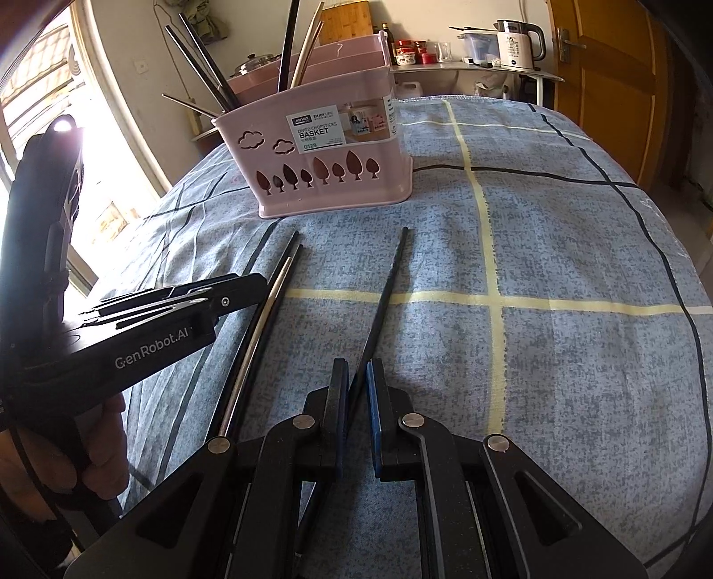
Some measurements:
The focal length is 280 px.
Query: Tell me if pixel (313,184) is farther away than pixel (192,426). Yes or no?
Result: Yes
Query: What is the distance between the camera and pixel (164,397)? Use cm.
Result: 14.4 cm
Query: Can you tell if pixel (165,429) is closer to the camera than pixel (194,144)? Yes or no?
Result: Yes
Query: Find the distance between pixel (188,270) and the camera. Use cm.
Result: 22.5 cm
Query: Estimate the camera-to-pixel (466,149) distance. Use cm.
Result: 24.2 cm
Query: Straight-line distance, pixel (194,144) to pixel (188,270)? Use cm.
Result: 148.6 cm
